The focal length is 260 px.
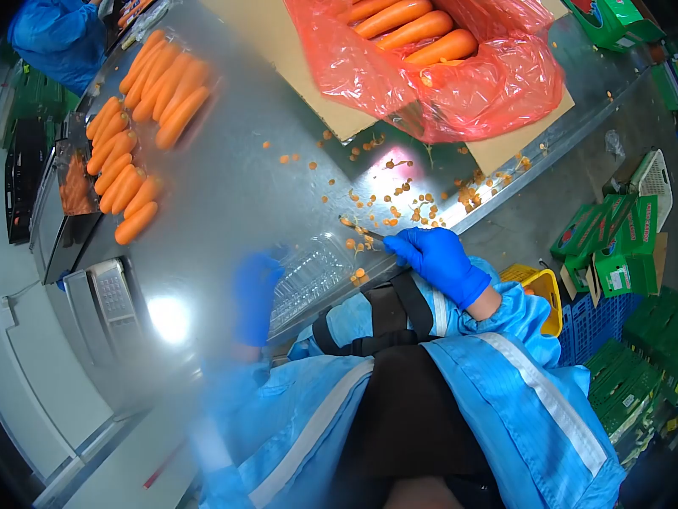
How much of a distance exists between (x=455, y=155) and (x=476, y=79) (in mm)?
206

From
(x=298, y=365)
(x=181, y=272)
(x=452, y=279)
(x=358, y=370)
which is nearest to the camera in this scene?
(x=358, y=370)

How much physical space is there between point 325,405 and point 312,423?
21 mm

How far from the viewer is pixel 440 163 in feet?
1.410

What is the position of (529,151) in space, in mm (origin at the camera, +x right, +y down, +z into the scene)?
(390, -210, 399)

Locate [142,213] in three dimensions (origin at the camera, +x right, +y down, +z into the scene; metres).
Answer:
(-0.465, -0.092, 0.483)

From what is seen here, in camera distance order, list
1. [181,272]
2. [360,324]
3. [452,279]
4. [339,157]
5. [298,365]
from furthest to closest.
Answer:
[181,272] > [339,157] > [360,324] > [452,279] > [298,365]

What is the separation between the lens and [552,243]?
109.2cm

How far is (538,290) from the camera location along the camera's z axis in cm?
102.5

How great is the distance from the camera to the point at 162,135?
0.432 metres

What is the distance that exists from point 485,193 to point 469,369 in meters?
0.362

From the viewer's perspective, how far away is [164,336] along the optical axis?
1.946 ft

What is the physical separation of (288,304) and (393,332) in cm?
24.1

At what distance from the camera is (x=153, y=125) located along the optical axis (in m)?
0.484

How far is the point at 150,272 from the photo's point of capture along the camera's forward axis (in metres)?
0.561

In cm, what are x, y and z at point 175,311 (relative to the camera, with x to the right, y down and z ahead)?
(-41.9, 14.8, 56.6)

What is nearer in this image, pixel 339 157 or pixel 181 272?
pixel 339 157

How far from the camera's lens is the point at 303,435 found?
173 mm

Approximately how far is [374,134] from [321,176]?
125 mm

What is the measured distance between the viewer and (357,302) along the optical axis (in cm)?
40.8

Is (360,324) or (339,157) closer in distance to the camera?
(360,324)

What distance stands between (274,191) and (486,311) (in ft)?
1.351

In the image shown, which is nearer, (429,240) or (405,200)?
(429,240)
